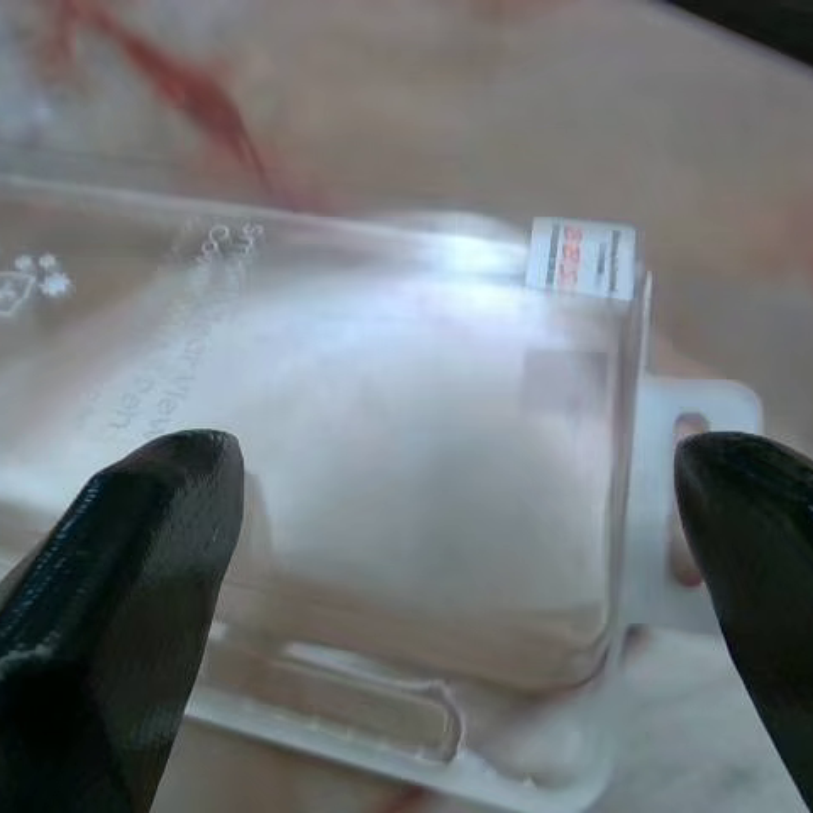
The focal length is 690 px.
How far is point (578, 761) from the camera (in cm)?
9.6
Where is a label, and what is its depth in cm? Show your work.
Pixel: (583, 258)
Opposite edges: (530, 252), (635, 264)
Apparent size = √((635 − 530)² + (264 − 252)²) = 106 px
Physical size ≈ 2.3 cm
Depth = focal length × physical size ÷ apparent size = 690 × 2.3 ÷ 106 = 15.0 cm
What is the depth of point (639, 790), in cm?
9.3
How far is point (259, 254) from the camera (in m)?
0.160
